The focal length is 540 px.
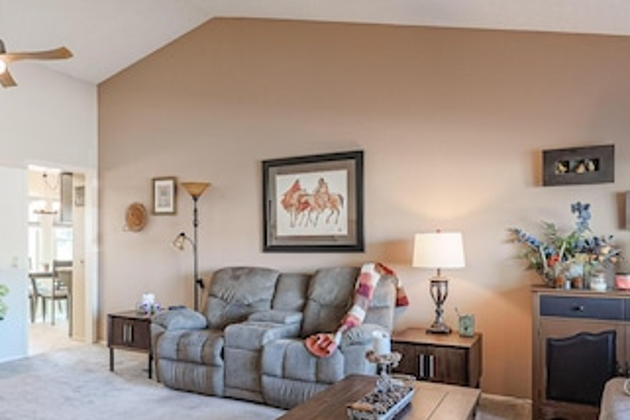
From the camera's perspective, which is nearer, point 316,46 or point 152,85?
point 316,46

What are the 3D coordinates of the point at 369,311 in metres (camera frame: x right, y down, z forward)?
(0.40, 0.77, 4.04)

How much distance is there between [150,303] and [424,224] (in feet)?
8.54

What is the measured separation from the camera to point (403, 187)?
442 cm

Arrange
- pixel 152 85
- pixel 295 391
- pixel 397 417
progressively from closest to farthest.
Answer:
pixel 397 417 < pixel 295 391 < pixel 152 85

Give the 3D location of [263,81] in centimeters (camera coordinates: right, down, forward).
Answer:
(-49, -118, 506)

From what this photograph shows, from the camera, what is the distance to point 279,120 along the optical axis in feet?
16.3

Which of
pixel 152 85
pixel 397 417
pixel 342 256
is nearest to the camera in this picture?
pixel 397 417

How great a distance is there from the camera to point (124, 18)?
501 centimetres

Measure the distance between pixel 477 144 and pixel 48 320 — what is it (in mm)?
6920

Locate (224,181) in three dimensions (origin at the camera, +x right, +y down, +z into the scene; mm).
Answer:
(-901, -266, 5249)

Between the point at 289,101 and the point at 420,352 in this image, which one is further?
the point at 289,101

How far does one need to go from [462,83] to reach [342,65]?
103cm

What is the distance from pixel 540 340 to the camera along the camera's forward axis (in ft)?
11.2

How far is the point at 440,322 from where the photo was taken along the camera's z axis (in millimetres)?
4083

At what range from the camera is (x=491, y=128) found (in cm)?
414

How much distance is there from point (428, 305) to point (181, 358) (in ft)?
6.59

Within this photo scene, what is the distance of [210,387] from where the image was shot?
3.98m

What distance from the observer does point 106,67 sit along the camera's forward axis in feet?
19.1

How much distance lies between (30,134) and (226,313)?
281 centimetres

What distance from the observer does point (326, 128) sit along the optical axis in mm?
4766

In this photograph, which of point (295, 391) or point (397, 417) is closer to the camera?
point (397, 417)

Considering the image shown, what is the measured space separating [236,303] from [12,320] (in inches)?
93.1
